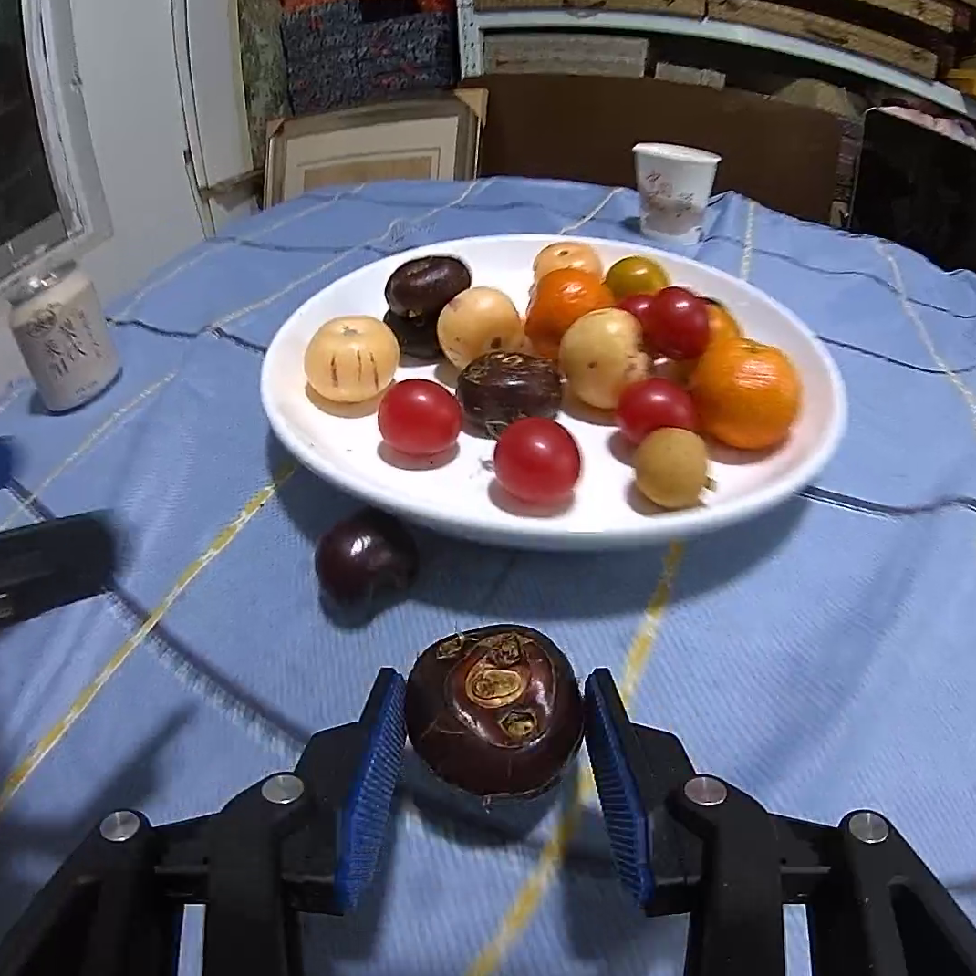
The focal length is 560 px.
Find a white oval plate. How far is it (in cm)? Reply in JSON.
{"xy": [602, 524], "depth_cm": 14.9}
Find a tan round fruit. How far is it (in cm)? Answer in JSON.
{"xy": [354, 355], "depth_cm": 21.4}
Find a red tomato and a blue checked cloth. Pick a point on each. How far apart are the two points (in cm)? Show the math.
Red tomato: pixel (420, 416), depth ≈ 19.7 cm
Blue checked cloth: pixel (961, 638), depth ≈ 15.5 cm
Difference across the image ≈ 21.7 cm
Depth difference = 19.7 − 15.5 = 4.2 cm
Straight-line distance = √(difference across the image² + depth difference²) = √(21.7² + 4.2²) = 22.1 cm
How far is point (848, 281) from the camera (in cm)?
38.1
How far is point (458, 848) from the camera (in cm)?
12.7
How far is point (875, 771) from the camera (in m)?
0.129
